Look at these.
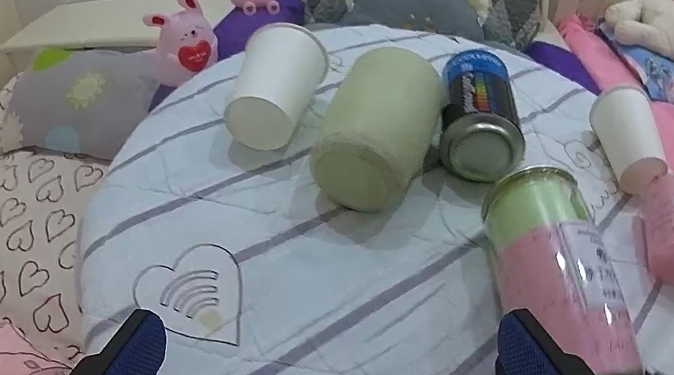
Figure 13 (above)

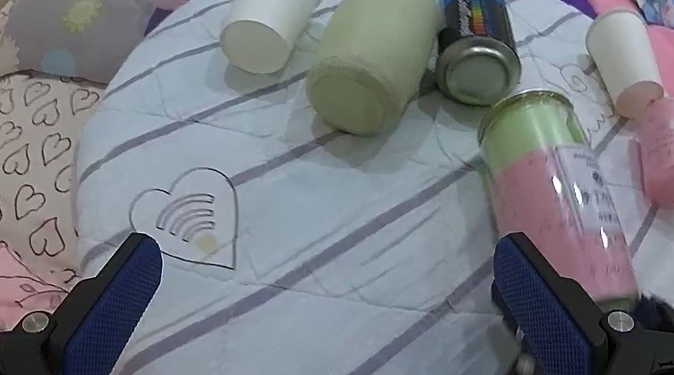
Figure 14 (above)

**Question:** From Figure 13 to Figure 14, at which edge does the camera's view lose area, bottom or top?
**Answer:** top

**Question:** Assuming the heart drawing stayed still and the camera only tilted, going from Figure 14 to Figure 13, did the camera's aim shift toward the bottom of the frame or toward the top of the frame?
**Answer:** toward the top of the frame

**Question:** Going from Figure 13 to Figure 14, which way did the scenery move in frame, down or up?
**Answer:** up

